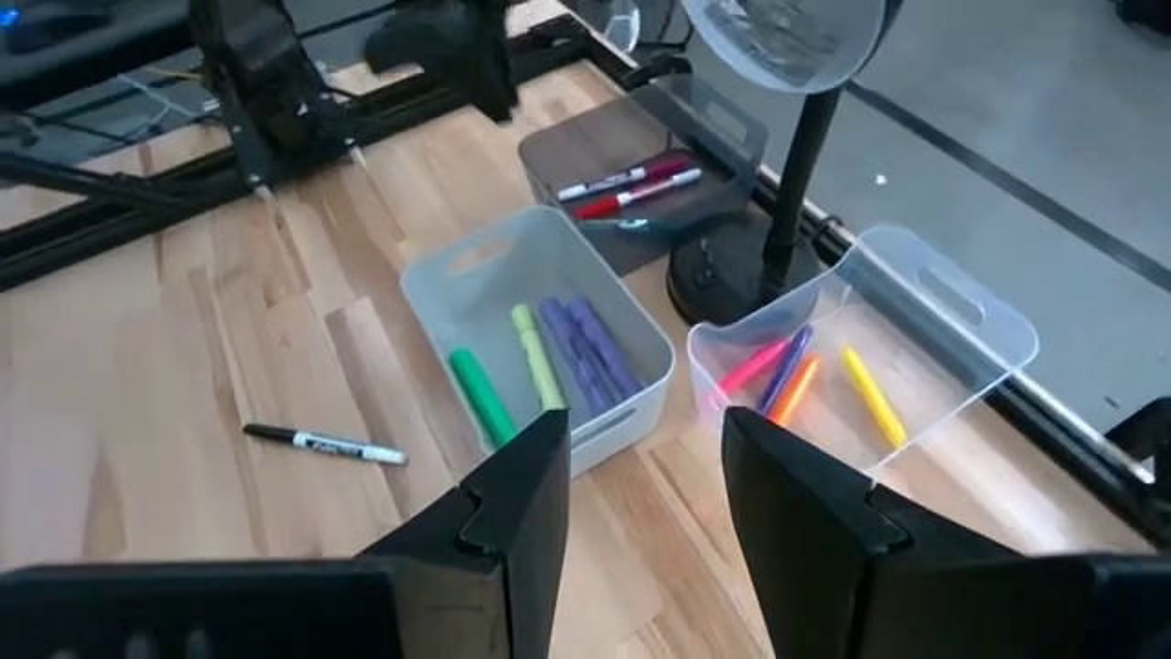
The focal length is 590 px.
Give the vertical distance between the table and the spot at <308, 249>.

0.0 cm.

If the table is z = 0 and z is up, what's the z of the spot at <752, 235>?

2.8 cm.

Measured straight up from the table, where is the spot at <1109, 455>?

2.0 cm.

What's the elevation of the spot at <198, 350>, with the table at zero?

0.0 cm.

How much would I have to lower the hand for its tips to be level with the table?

30.8 cm.

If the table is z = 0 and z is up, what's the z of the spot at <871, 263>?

4.6 cm.

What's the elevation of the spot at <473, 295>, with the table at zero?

3.2 cm.

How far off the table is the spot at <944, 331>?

2.7 cm.

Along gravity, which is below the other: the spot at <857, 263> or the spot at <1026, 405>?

The spot at <1026, 405>.

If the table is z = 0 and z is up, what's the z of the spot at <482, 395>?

1.9 cm.

